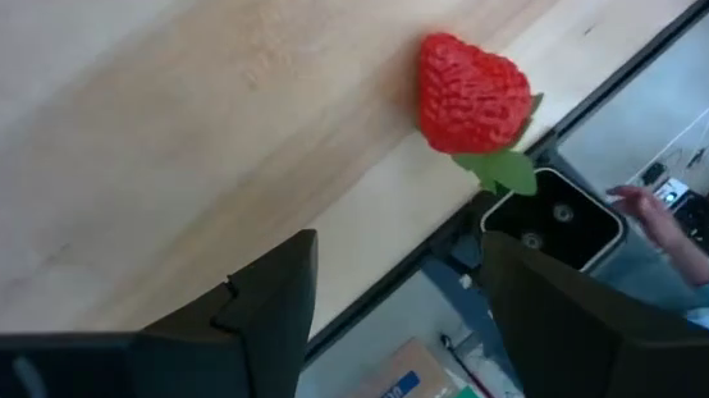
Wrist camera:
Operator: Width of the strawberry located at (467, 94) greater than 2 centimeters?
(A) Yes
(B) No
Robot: A
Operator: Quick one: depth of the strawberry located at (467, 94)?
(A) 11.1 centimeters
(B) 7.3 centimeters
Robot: A
